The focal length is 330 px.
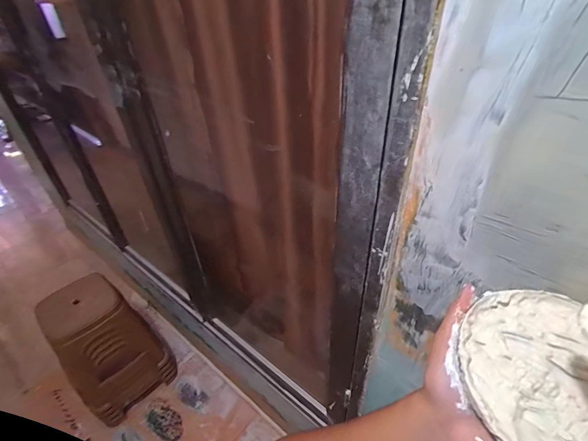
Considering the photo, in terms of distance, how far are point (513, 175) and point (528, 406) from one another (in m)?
0.220

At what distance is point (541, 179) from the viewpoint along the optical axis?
334mm

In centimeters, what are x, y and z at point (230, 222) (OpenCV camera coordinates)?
(-27.8, 0.8, 144.9)

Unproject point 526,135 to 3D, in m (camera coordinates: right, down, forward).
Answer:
(0.226, -0.082, 0.323)

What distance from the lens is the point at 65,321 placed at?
3.900 feet

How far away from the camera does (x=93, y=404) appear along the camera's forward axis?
4.333 feet

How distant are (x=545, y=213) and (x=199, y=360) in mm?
1636

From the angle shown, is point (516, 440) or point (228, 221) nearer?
point (516, 440)

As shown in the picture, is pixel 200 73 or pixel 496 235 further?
pixel 200 73

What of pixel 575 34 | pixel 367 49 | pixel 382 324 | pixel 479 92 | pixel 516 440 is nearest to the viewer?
pixel 516 440

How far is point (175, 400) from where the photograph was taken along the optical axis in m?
1.497

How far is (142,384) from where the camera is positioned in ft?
4.734

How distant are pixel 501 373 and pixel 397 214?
239 mm

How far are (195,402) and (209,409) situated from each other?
7.1cm

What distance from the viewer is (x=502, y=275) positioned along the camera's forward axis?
0.406m

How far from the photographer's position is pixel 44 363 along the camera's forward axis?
153.4cm

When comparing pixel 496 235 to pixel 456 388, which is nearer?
pixel 456 388

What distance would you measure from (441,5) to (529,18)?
76 millimetres

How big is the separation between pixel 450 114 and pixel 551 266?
0.202 m

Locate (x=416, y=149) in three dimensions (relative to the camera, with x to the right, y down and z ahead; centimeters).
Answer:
(14.8, -8.5, 40.1)

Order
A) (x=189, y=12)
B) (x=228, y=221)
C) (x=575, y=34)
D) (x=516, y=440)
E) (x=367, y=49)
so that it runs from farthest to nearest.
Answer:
(x=228, y=221) → (x=189, y=12) → (x=367, y=49) → (x=575, y=34) → (x=516, y=440)

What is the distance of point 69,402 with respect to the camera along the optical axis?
148.3 centimetres

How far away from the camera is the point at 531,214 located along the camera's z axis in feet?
1.165
